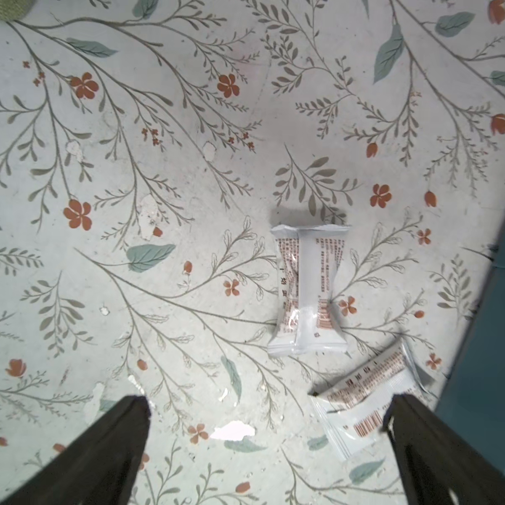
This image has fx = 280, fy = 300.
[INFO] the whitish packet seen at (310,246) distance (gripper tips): 109 mm.
